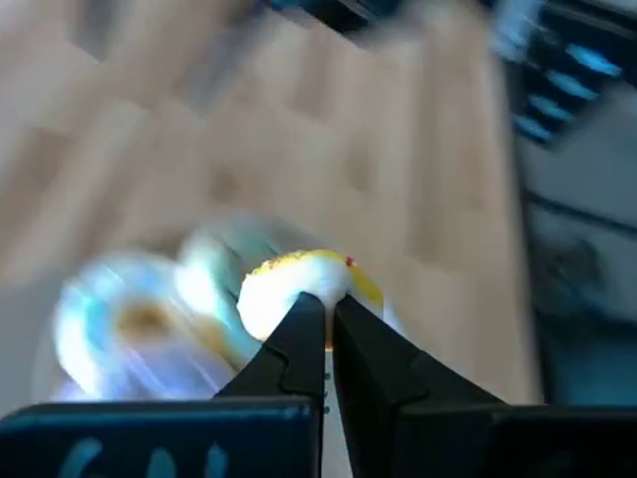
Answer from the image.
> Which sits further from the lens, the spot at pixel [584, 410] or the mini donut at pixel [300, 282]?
mini donut at pixel [300, 282]
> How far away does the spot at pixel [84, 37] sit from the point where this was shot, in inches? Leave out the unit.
14.9
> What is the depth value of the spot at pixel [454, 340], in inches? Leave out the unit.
12.3
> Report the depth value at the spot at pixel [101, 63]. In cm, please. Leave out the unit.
36.7
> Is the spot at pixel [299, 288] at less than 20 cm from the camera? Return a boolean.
true
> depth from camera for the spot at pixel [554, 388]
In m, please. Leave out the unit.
0.311
